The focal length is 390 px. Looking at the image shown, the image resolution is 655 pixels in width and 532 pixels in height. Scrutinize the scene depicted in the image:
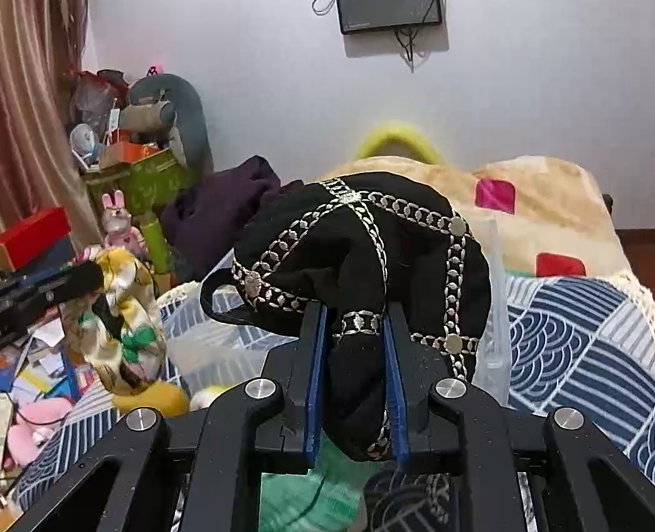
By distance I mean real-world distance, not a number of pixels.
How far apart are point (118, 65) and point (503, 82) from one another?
1.98 m

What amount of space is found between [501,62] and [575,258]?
106.4cm

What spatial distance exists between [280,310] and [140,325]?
0.12 meters

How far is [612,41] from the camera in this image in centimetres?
100.1

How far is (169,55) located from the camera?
5.319 ft

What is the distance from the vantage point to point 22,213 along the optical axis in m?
1.41

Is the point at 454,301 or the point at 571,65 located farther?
the point at 571,65

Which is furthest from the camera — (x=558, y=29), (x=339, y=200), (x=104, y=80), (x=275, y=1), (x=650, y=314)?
(x=104, y=80)

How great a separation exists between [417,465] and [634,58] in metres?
1.73

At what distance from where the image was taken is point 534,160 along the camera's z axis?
76.9cm

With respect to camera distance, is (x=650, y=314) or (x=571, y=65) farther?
(x=571, y=65)

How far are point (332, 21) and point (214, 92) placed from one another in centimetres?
66.9

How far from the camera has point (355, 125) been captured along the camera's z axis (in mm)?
1560

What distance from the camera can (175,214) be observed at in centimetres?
97.2

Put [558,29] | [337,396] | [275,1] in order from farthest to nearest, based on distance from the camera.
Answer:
[275,1] → [558,29] → [337,396]

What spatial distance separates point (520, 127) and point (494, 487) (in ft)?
5.23

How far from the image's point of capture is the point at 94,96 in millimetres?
1628

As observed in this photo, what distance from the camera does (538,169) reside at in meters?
0.73

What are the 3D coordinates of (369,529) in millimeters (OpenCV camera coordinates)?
(22, 157, 189)

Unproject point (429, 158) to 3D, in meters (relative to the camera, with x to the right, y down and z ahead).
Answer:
(0.418, -0.437, 1.511)

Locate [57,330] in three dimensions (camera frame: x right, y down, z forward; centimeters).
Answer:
(-65.2, 17.3, 76.0)

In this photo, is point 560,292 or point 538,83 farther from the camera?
point 538,83

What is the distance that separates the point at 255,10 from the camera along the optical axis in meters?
1.40
